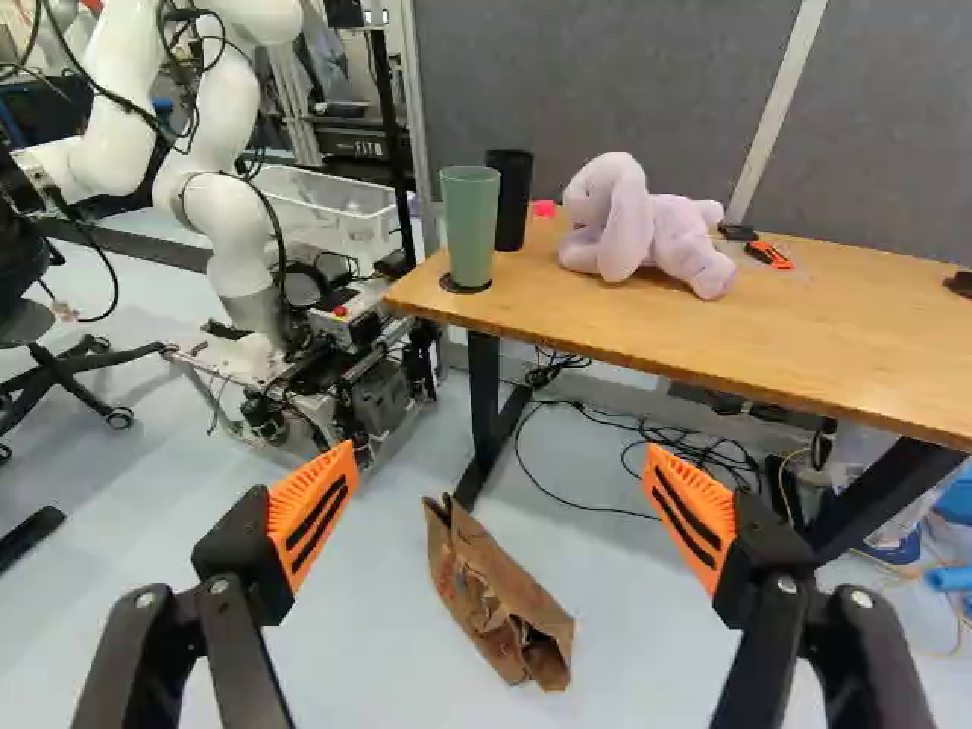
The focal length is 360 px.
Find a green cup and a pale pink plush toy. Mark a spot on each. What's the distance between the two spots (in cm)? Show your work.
Green cup: pixel (468, 219), depth ~ 52.8 cm
Pale pink plush toy: pixel (647, 228), depth ~ 56.0 cm
Difference in the image plane ~ 27.4 cm
Depth difference = 56.0 - 52.8 = 3.2 cm
Straight-line distance = sqrt(difference in the image plane**2 + depth difference**2) = sqrt(27.4**2 + 3.2**2) = 27.6 cm
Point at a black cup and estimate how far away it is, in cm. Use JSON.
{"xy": [512, 198], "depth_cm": 64.8}
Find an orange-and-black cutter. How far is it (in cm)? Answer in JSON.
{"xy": [770, 257], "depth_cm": 69.8}
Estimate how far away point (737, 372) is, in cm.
45.6
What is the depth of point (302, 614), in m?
0.858
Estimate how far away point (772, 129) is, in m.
0.729
